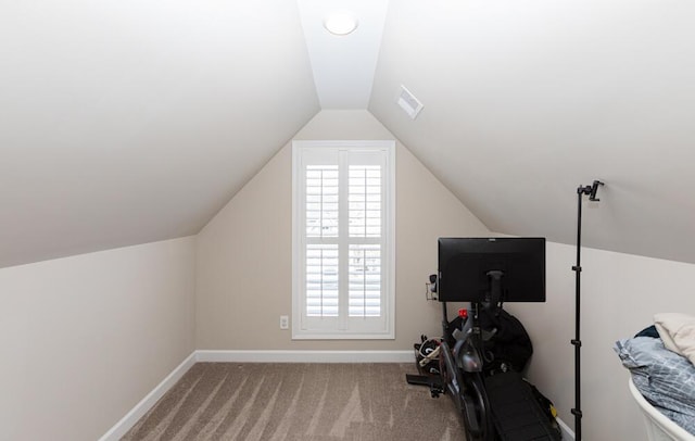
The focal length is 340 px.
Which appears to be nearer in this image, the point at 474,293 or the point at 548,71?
the point at 548,71

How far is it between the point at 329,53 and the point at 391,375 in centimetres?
263

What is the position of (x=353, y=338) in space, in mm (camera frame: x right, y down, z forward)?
(58, 1146, 3281)

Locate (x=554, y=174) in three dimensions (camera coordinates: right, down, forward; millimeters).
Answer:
(984, -219, 1604)

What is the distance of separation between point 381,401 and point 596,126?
231 cm

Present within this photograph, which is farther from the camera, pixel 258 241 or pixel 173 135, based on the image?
pixel 258 241

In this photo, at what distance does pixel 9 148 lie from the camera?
1013 millimetres

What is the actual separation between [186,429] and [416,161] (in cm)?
282

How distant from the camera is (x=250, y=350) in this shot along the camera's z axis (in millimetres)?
3291

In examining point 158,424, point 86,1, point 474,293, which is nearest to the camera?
point 86,1

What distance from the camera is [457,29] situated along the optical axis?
1.33 meters

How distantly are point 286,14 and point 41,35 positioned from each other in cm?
103

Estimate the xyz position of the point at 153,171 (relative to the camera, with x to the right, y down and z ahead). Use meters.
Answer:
(-0.99, -0.25, 1.73)

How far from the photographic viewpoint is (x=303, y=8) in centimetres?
167

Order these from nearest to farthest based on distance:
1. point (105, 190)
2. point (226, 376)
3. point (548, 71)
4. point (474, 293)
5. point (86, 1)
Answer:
point (86, 1)
point (548, 71)
point (105, 190)
point (474, 293)
point (226, 376)

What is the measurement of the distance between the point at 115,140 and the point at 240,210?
2.00m

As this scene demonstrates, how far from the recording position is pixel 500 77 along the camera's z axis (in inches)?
53.5

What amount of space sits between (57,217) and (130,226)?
0.61m

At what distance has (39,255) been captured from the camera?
5.24ft

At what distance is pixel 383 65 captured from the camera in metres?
2.13

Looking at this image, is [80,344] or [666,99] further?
[80,344]

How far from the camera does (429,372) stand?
9.83 ft

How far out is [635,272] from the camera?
63.8 inches
